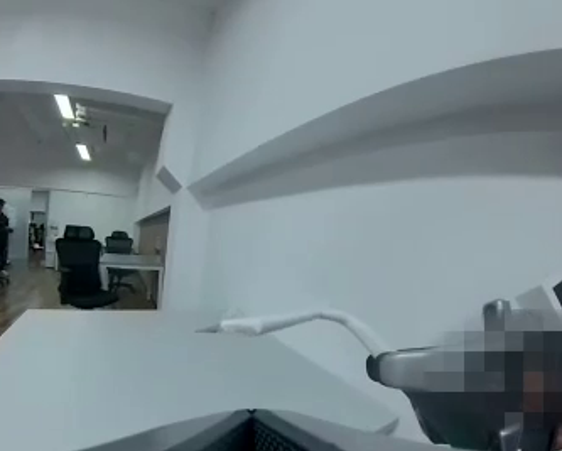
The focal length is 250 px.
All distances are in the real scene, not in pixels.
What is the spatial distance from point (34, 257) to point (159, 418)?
6.10 m

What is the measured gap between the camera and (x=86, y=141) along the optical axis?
410.1 cm

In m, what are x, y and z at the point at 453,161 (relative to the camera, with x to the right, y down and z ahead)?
(0.385, -0.159, 0.539)

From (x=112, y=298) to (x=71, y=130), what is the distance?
132.90 inches

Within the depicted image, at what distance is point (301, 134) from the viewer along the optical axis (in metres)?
0.83

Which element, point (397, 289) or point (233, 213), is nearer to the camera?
point (397, 289)

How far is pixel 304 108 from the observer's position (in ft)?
2.53

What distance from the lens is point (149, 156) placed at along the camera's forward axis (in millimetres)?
4921

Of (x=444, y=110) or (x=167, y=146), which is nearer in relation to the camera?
(x=444, y=110)

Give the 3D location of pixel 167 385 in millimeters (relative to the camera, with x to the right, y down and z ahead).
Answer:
(-264, 365, 476)

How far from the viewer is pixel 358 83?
1.975ft

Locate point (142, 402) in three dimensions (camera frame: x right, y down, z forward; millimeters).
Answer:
(-285, 354, 391)

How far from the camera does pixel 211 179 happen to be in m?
1.51

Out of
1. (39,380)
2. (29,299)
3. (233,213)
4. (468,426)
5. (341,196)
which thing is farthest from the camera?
(29,299)

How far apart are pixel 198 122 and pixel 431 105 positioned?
1.65 m

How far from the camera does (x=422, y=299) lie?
53.4 centimetres

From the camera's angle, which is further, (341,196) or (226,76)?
(226,76)

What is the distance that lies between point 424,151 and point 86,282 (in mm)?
2852

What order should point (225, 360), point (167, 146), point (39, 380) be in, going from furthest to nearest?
point (167, 146) > point (225, 360) > point (39, 380)

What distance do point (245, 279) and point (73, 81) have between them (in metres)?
1.86

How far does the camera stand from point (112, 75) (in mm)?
1593

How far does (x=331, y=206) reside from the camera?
0.83 meters

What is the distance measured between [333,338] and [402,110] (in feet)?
2.11
